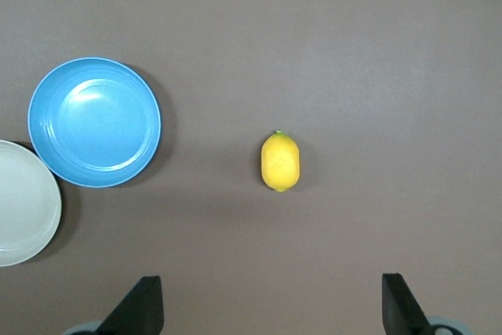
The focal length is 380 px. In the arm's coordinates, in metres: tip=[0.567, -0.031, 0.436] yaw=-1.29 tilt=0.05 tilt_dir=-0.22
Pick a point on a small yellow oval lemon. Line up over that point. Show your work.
Small yellow oval lemon: pixel (281, 161)
Spot straight below the gripper: (281, 166)
Offset right in the image ≈ 0.000 m
Offset up in the image ≈ 0.007 m
Image right, in the arm's axes = (cos(yaw), sin(yaw)) = (cos(-1.29), sin(-1.29)) = (0.277, -0.961)
Image up, in the arm's axes = (-sin(yaw), cos(yaw)) = (0.961, 0.277)
Move = offset right × image right + offset up × image up = 0.000 × (0.277, -0.961) + 0.007 × (0.961, 0.277) = (0.007, 0.002) m
New position = tip + move = (0.567, -0.031) + (0.007, 0.002) = (0.574, -0.029) m
Length of the move = √(0.007² + 0.002²) = 0.007 m
Lined up before the move (within 0.02 m)? 0.007 < 0.02, so yes
